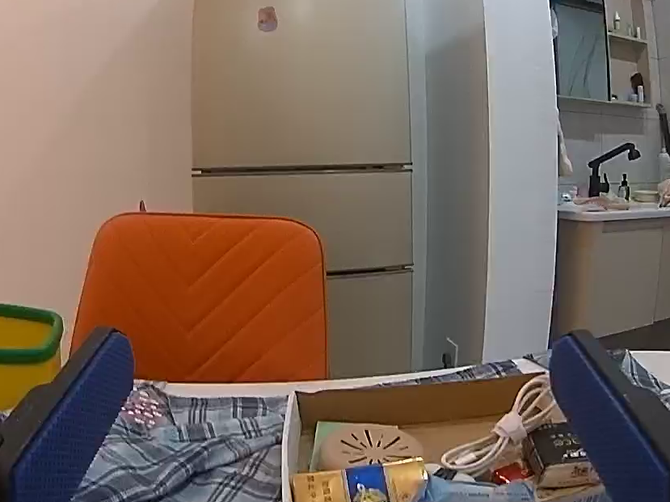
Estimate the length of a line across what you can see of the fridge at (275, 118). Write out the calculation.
Real size ≈ 51.3 cm
Opposite edges: (193, 119), (409, 117)
Apparent size = √((409 - 193)² + (119 - 117)²) = 216 px
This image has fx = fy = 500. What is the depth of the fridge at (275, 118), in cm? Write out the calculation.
Depth = focal length · real size / apparent size = 500 · 51.3 / 216 = 118.8 cm
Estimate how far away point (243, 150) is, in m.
1.113
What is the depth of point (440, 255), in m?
1.649
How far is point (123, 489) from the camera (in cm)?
25.5
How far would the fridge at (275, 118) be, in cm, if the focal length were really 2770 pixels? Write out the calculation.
Depth = focal length · real size / apparent size = 2770 · 51.3 / 216 = 657.9 cm
